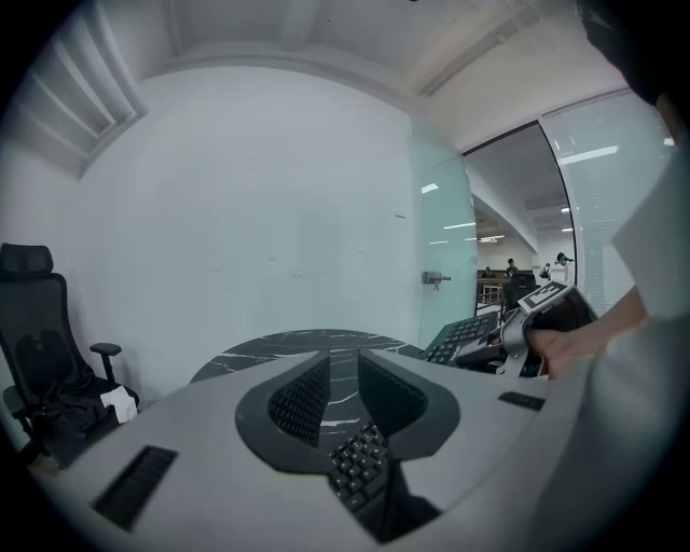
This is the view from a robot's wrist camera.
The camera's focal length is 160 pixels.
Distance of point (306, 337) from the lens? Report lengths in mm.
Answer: 706 millimetres.
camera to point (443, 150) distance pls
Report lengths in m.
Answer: 1.209 metres.
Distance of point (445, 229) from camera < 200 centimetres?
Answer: yes
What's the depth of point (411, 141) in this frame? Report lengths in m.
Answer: It's about 1.079 metres away.
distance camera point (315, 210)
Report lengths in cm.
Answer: Maybe 81.8 centimetres.
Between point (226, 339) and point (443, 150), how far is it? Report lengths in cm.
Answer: 222.2 centimetres
